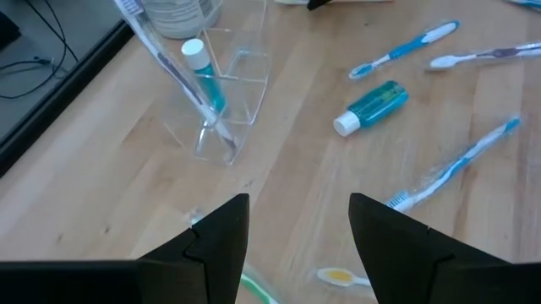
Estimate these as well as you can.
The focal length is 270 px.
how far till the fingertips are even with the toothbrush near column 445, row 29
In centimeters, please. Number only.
30.5
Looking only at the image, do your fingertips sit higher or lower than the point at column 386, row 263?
higher
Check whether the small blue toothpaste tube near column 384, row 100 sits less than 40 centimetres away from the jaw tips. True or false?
true
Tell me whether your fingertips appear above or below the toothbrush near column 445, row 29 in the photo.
below
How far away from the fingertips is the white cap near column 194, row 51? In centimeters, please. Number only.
20.9
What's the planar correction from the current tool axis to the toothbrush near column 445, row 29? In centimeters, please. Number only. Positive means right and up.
22.2, 9.0
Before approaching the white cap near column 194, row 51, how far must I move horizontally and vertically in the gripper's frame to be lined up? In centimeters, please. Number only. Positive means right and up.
-8.5, 5.9
